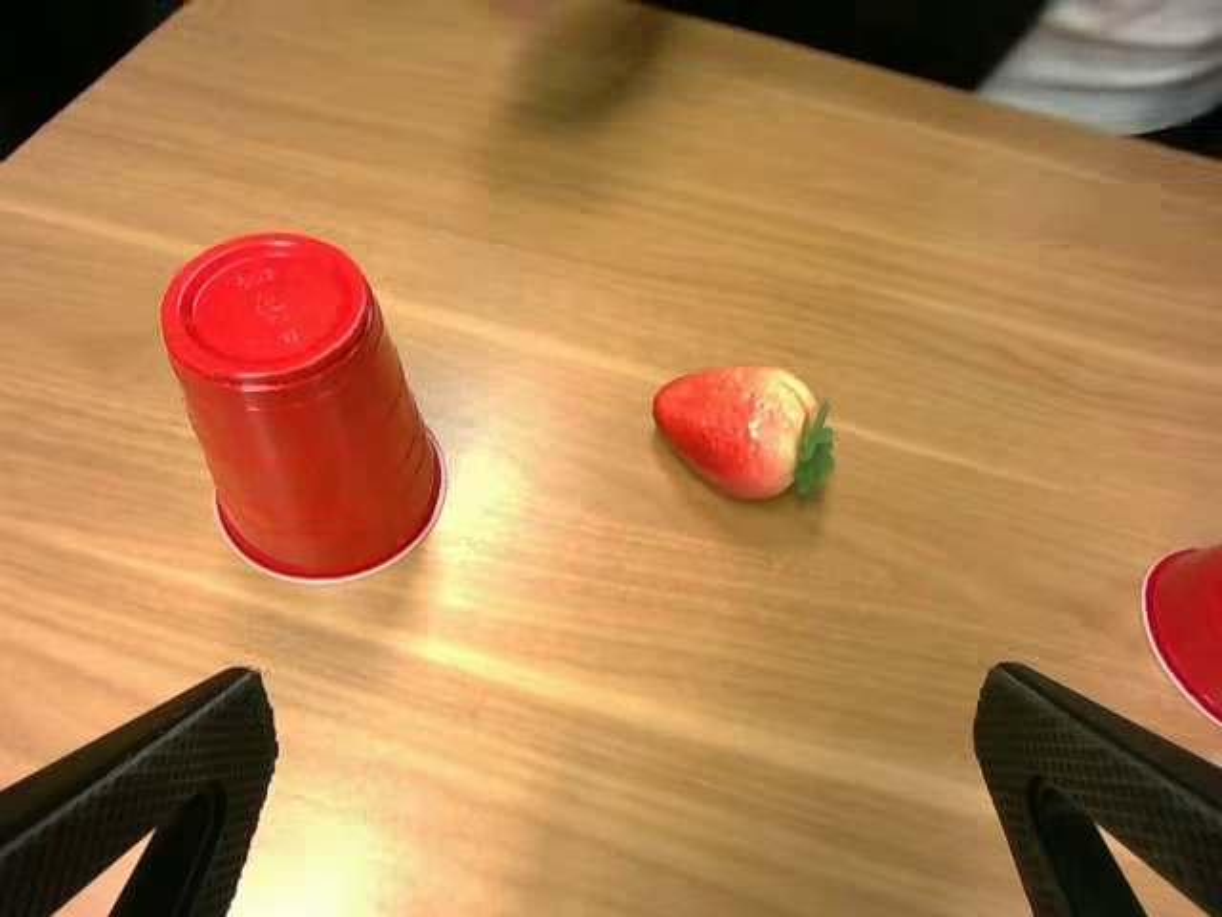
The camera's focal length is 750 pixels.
<question>If the camera were pointing due north, would the red cup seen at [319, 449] be east or west of the strawberry seen at [745, 425]?
(A) west (B) east</question>
<answer>A</answer>
<question>Does a tool sliding straight from the strawberry seen at [745, 425] to the red cup move toward the image's right edge?
(A) yes (B) no</question>
<answer>B</answer>
